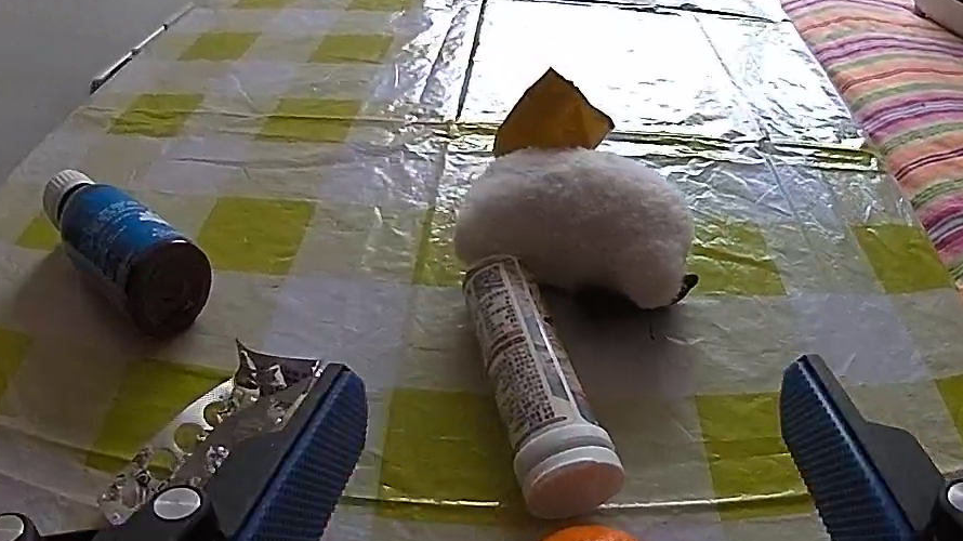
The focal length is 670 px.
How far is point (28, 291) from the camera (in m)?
0.233
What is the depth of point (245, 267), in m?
0.271
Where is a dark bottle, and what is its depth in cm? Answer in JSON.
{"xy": [136, 253], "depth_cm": 21.2}
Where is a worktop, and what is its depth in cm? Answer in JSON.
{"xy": [380, 64], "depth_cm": 45.2}
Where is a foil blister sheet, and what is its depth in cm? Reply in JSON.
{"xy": [218, 421], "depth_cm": 19.4}
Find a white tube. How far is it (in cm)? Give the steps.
Position in the image: (537, 394)
Opposite edges: (496, 402), (575, 375)
Size in pixels = √((575 − 496)² + (402 − 375)²) = 83 px
Actual size ≈ 2.7 cm
Distance = focal length × actual size ÷ size in pixels = 670 × 2.7 ÷ 83 = 21.8 cm
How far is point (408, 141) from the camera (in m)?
0.371
